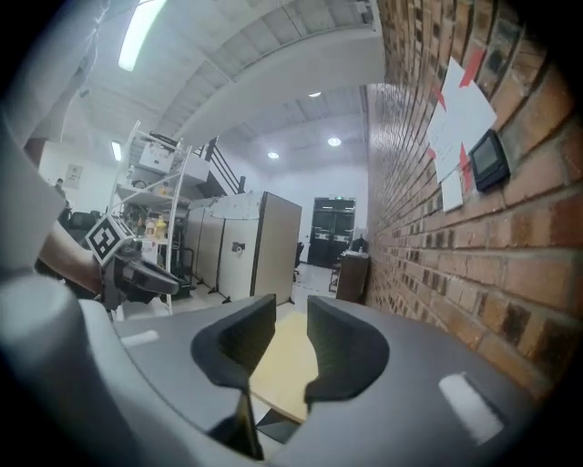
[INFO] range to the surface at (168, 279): 19 centimeters
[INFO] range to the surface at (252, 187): 572 centimeters
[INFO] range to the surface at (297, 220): 247 centimeters
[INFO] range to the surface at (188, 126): 139 centimeters
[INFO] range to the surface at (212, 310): 6 centimeters
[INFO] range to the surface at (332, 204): 586 centimeters
